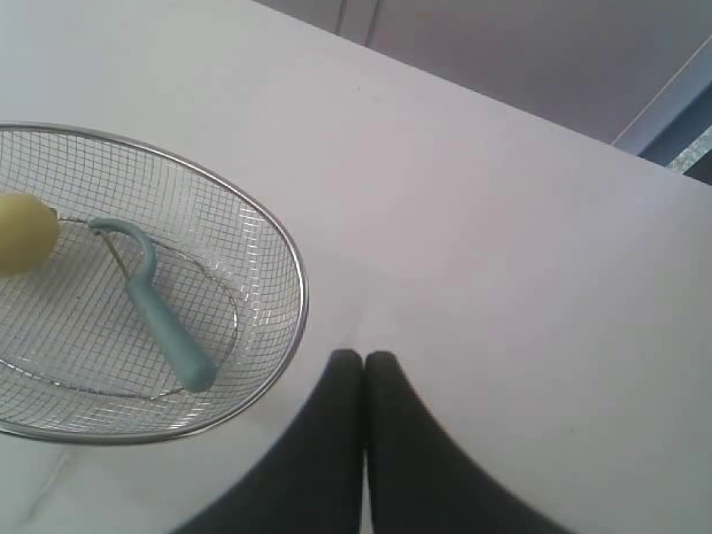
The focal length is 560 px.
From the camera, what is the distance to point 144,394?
41.0 cm

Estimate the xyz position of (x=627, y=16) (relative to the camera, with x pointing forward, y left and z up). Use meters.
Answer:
(0.881, -0.427, 0.394)

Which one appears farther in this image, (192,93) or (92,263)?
(192,93)

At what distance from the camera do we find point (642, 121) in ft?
3.44

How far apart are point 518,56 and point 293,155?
60.4 cm

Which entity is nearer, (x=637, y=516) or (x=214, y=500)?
(x=214, y=500)

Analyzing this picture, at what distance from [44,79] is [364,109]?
31.1 cm

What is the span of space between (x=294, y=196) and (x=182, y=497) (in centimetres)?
26.5

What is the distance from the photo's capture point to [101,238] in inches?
18.30

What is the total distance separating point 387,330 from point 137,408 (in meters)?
0.20

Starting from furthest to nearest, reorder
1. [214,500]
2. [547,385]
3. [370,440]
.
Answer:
[547,385]
[214,500]
[370,440]

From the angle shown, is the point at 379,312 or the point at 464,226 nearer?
the point at 379,312

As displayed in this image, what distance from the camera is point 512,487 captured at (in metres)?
0.43

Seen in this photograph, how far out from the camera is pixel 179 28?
606mm

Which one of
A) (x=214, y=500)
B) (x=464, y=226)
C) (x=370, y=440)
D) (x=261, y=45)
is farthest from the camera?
(x=261, y=45)

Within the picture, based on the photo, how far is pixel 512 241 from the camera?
1.807 ft

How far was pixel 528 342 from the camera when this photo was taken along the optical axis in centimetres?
49.8

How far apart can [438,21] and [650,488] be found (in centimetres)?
76.9

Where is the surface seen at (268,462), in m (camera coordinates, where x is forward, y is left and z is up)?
(0.079, 0.012, -0.027)

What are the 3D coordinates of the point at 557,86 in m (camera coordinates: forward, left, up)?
(1.014, -0.363, 0.325)

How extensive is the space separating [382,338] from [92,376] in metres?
0.22

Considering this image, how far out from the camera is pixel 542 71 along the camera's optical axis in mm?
994

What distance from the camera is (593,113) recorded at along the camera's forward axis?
1050mm
